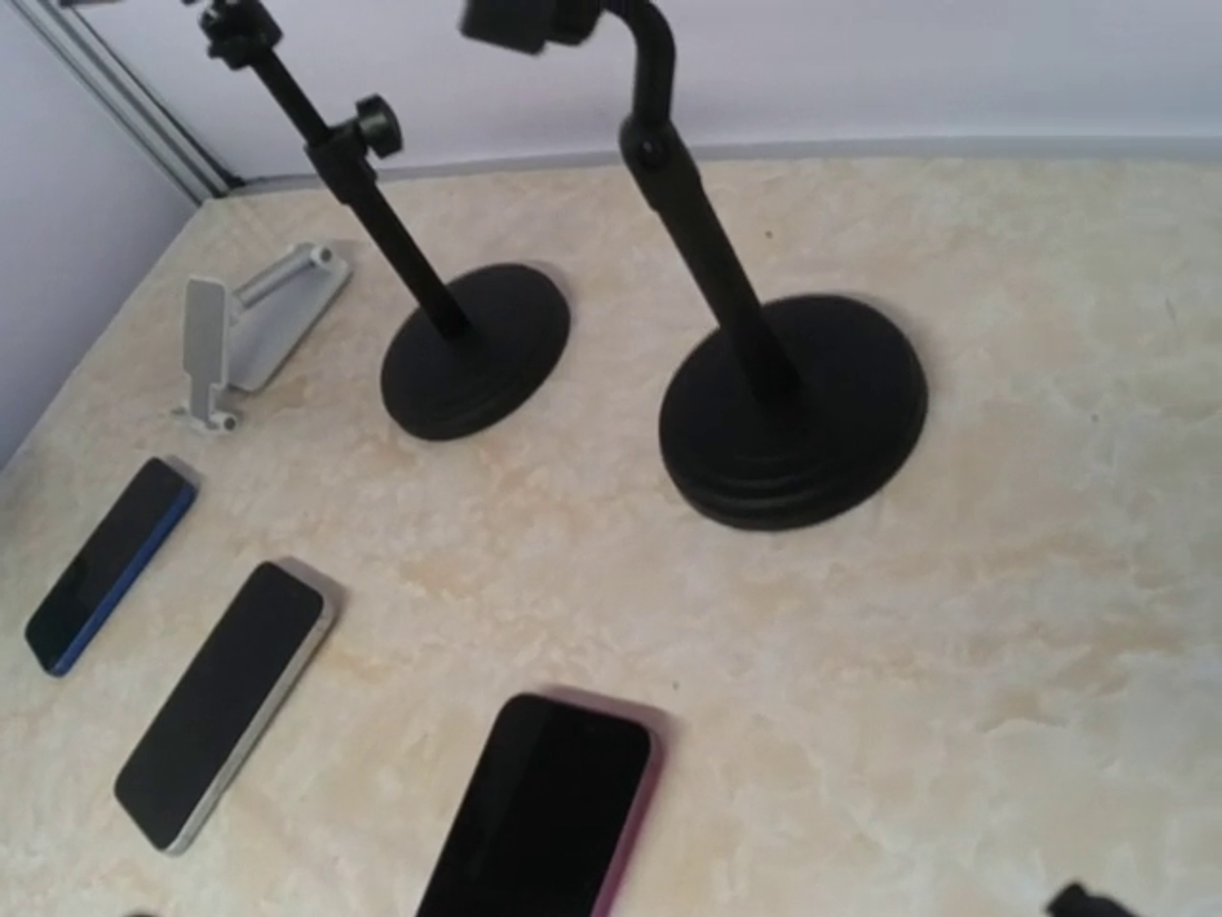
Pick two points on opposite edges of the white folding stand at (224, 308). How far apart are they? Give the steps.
True span ≈ 8.1 cm
Edge pixels: (190, 282), (287, 356)
Span in pixels = √((287 - 190)² + (356 - 282)²) = 122 px
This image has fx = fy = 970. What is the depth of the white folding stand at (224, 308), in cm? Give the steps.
Distance from the camera = focal length × true span / span in pixels = 970 × 8.1 / 122 = 64.4 cm
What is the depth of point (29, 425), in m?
0.803
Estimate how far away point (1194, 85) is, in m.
0.383
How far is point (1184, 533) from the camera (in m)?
0.297
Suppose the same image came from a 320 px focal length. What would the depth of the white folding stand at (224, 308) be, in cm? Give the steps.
Distance from the camera = focal length × true span / span in pixels = 320 × 8.1 / 122 = 21.2 cm
